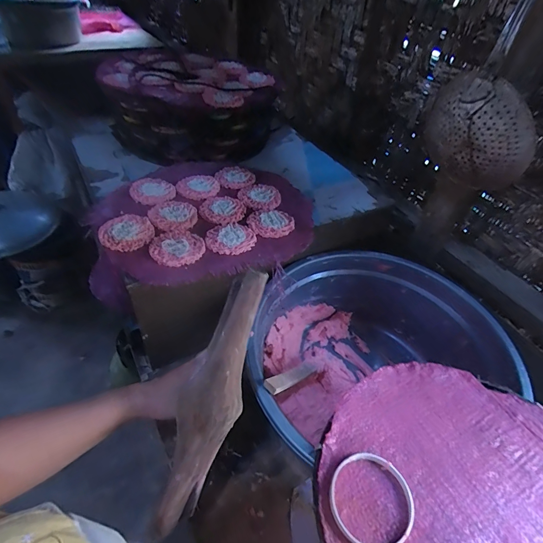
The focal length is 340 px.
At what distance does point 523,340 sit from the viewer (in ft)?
2.446

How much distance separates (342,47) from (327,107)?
0.553 ft

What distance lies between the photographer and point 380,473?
393mm

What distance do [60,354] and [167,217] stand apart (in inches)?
51.73

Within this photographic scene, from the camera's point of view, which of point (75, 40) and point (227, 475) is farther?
point (75, 40)

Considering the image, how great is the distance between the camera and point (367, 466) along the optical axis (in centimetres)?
39.6

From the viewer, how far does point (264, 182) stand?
685mm

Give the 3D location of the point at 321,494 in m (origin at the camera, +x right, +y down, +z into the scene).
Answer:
(0.053, 0.239, 0.368)

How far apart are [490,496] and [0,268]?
1696 millimetres

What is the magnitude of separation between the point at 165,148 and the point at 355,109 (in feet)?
1.809

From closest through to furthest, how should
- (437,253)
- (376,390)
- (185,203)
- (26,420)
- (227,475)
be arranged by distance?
(26,420)
(376,390)
(227,475)
(185,203)
(437,253)

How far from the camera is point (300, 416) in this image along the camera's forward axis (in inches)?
20.64

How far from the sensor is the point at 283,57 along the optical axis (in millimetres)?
1187

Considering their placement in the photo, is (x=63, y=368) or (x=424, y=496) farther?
(x=63, y=368)

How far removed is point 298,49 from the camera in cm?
102.7

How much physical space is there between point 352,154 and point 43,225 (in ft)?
4.194

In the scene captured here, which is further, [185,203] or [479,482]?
[185,203]

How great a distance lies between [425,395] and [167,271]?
0.399 metres

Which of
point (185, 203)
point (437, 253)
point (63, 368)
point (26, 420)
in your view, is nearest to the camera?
point (26, 420)

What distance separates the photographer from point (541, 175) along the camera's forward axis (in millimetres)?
632

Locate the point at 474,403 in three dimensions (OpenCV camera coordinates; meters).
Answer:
(0.273, 0.177, 0.462)

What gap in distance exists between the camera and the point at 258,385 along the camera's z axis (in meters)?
0.462

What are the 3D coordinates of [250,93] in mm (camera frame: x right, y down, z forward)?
(-45, -376, 724)
